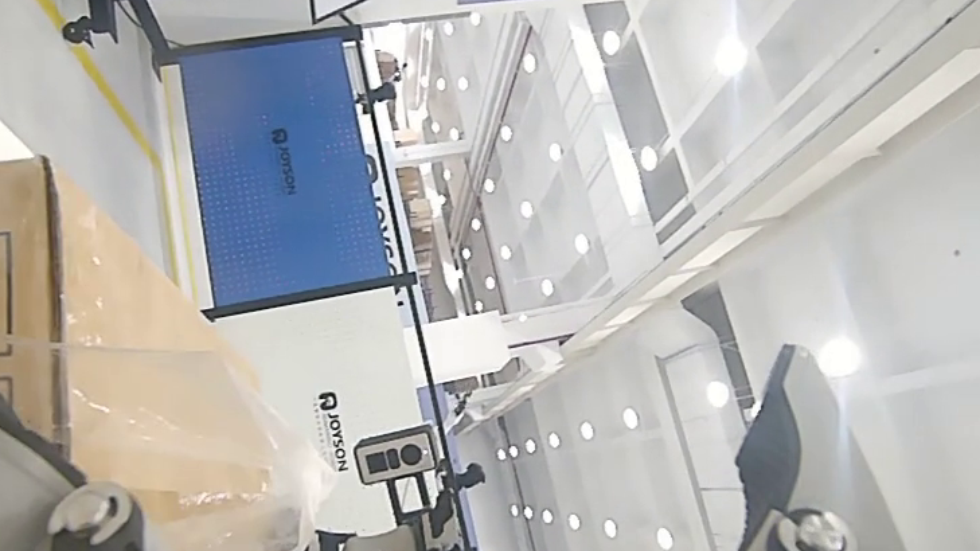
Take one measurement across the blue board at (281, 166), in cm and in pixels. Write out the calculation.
Real size ≈ 90.5 cm
Opposite edges: (197, 183), (363, 151)
Apparent size = √((363 − 197)² + (183 − 151)²) = 169 px
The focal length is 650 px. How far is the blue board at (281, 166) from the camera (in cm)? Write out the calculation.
Distance from the camera = focal length × real size ÷ apparent size = 650 × 90.5 ÷ 169 = 348.1 cm
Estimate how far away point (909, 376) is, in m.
4.500
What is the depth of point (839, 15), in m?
4.262
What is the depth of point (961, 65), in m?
3.994
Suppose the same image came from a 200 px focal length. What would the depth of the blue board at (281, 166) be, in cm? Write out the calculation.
Distance from the camera = focal length × real size ÷ apparent size = 200 × 90.5 ÷ 169 = 107.1 cm
